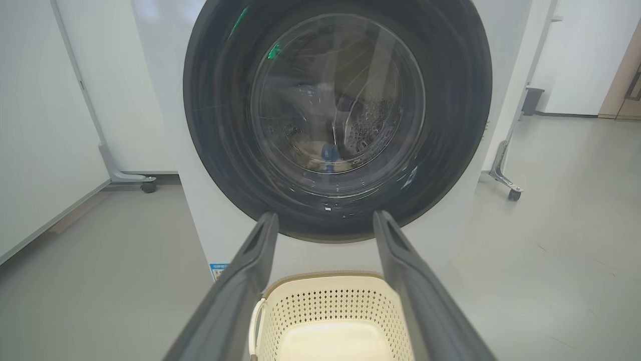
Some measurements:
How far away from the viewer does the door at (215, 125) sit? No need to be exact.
The door at (215, 125) sits about 15 in away.
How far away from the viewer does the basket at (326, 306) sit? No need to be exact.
The basket at (326, 306) sits about 21 in away.
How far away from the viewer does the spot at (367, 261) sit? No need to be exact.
The spot at (367, 261) sits about 23 in away.
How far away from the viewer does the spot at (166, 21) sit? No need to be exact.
The spot at (166, 21) sits about 13 in away.
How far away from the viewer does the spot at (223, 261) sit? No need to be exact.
The spot at (223, 261) sits about 22 in away.
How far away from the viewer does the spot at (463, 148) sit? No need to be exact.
The spot at (463, 148) sits about 16 in away.
